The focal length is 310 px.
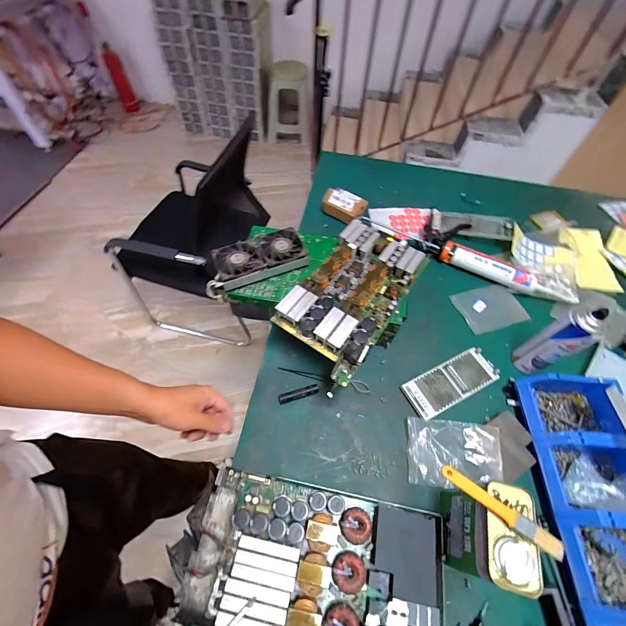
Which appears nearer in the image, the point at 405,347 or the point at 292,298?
the point at 292,298

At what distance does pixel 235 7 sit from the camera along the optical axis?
173.4 cm

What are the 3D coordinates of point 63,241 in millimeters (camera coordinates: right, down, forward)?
(-1441, -412, 1777)

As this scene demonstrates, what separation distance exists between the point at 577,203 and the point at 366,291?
0.970m

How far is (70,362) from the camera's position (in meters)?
0.384

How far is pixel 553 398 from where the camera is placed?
0.667 meters

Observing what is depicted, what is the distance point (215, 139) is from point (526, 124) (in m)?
2.101

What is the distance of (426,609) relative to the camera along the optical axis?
46.2 centimetres

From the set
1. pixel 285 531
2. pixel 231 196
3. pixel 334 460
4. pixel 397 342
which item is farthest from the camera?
pixel 231 196

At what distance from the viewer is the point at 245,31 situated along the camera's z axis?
6.254ft

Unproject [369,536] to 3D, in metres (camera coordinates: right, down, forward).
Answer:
(0.093, 0.369, 0.509)

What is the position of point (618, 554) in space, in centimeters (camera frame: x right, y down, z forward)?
(51.9, 41.0, 52.4)

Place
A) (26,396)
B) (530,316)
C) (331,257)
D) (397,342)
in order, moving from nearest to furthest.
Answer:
1. (26,396)
2. (331,257)
3. (397,342)
4. (530,316)

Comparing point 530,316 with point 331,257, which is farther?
point 530,316

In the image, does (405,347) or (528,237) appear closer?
(405,347)

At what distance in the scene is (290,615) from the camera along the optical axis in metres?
0.448

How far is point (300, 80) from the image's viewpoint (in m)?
2.155

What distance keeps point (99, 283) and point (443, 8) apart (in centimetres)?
216.4

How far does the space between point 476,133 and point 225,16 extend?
1.579 m

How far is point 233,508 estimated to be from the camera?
542mm

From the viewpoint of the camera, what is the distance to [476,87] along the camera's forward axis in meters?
1.437

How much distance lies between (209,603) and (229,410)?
11.43 inches

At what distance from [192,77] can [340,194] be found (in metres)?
1.925
